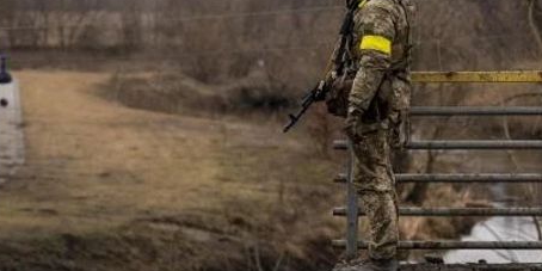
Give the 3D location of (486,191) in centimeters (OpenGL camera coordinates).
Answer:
(552, -144, -4628)

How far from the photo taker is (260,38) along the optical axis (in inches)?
2970

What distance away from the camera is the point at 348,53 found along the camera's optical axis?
10758mm

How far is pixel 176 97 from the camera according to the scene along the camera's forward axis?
74.8m

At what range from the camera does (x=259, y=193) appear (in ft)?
150

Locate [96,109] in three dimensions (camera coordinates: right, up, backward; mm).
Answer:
(-6640, 996, -67594)

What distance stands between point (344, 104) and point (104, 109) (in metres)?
57.6

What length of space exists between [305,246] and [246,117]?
28.7m

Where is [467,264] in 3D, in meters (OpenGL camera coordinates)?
(1.26, -0.83, -11.58)

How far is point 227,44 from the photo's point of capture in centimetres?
7866

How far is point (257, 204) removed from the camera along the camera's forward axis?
44.0m

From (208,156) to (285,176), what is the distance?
506cm

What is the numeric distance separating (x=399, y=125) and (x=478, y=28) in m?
33.8

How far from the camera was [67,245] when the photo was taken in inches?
1440

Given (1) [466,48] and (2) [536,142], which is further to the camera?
(1) [466,48]

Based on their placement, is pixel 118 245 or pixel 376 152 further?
pixel 118 245

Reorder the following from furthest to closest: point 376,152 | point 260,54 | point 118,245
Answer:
point 260,54
point 118,245
point 376,152

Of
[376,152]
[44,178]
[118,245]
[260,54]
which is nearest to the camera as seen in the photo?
[376,152]

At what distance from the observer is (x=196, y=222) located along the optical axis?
4110 cm

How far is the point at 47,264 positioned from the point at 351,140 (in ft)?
82.1

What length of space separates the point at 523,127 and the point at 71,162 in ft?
50.1

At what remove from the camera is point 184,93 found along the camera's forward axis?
7552 cm
